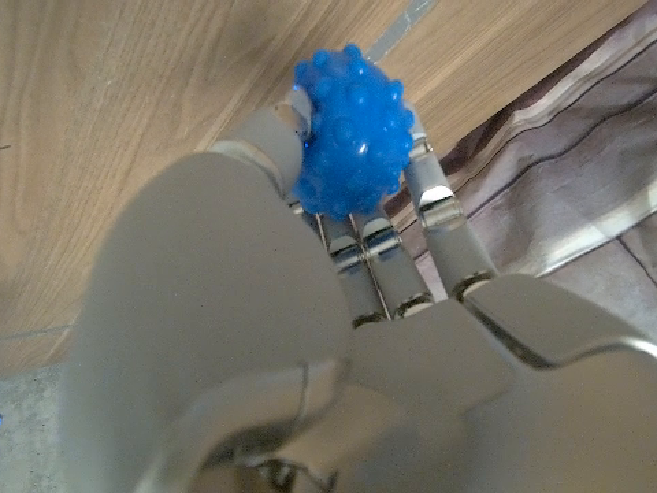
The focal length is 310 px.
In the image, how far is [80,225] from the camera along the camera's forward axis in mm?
300

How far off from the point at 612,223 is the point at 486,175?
156 millimetres

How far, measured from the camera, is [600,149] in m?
0.37

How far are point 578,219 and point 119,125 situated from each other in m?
0.47

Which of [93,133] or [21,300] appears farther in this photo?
[21,300]

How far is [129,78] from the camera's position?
196 mm

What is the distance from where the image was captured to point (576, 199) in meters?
0.37

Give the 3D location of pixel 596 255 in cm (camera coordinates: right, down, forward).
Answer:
(32.4, 1.0, 35.0)

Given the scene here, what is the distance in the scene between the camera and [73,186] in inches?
10.08

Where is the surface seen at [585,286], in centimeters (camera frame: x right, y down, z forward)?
(30.5, 4.4, 34.3)

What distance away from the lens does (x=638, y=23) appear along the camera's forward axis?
339 mm

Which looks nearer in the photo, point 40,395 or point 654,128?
point 654,128

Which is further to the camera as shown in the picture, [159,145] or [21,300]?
[21,300]

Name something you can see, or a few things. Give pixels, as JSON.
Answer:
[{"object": "blue stress ball", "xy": [353, 134]}]

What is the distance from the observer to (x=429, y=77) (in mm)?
300

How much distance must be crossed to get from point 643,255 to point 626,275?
32mm

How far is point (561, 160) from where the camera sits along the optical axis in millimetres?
392

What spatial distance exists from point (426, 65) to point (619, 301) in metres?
0.33
